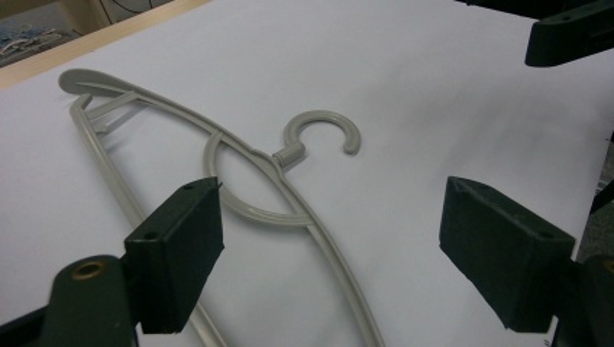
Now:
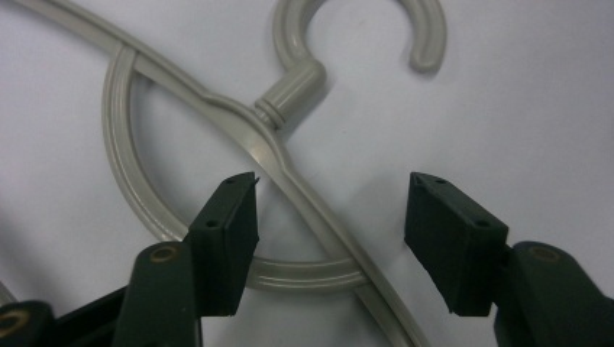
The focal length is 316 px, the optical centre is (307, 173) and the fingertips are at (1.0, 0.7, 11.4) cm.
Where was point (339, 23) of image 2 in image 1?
[314, 133]
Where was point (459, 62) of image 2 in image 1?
[366, 151]
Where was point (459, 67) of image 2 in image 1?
[366, 153]
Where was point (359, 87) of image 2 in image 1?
[320, 157]
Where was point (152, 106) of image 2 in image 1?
[224, 157]
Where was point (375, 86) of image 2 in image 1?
[327, 157]
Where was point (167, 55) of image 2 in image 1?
[235, 137]
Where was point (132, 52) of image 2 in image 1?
[221, 133]
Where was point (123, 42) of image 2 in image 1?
[218, 129]
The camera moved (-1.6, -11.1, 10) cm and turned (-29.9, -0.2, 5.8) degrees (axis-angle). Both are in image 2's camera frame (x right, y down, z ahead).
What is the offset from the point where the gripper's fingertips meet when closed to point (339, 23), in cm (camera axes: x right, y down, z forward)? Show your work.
Match in image 1: (314, 133)
Lens distortion: small
With the camera's turn undone = (314, 133) rotated by (29.9, 0.2, -5.8) degrees = (302, -67)
Disparity in y = -67 - 23 = -90 px
Pixels from centre = -67 - 173 = -240 px
Depth = (focal length * move down - pixels from centre * move ahead) / disparity = (316 * (-11.1) - (-240) * 10) / (-90) = (-3507.6 - (-2400)) / (-90) = -1107.6 / (-90) = 12.3 cm
Right of the camera = (x - centre x) * depth / focal length = (339 - 307) * 12.3 / 316 = 1.2 cm
Down from the camera = (y - centre y) * depth / focal length = (23 - 173) * 12.3 / 316 = -5.8 cm
From the fingertips = (right, down, depth) - fingertips = (1.2, -5.8, 12.3) - (1.0, 0.7, 11.4) = (0.2, -6.5, 0.9) cm
If I closed now, would that point be between the fingertips? no
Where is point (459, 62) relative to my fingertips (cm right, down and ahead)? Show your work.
Match in image 1: (366, 151)
Lens distortion: small
With the camera's turn undone = (366, 151) rotated by (29.9, 0.2, -5.8) degrees = (367, -47)
Disparity in y = -47 - 62 = -109 px
Pixels from centre = -47 - 173 = -220 px
Depth = (focal length * move down - pixels from centre * move ahead) / disparity = (316 * (-11.1) - (-220) * 10) / (-109) = (-3507.6 - (-2200)) / (-109) = -1307.6 / (-109) = 12.0 cm
Right of the camera: about 5.9 cm
Down from the camera: about -4.3 cm
From the fingertips = (right, down, depth) - fingertips = (5.9, -4.3, 12.0) - (1.0, 0.7, 11.4) = (4.9, -5.0, 0.6) cm
If I closed now, would that point be between the fingertips? no
